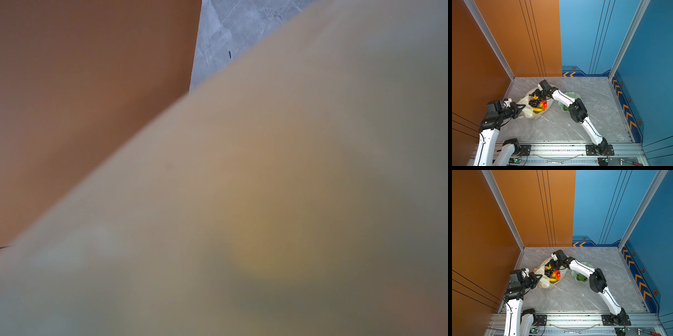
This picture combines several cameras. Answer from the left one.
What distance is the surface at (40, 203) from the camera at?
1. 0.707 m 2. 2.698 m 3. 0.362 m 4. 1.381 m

3. 0.362 m

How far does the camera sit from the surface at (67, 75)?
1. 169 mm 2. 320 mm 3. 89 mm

2. 320 mm

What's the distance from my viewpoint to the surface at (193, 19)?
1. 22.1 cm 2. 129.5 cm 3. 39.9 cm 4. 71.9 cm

3. 39.9 cm

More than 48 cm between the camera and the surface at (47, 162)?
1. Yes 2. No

2. No

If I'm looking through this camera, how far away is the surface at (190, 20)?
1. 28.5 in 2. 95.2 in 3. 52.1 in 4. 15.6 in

4. 15.6 in

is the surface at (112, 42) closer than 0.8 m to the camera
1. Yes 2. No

1. Yes

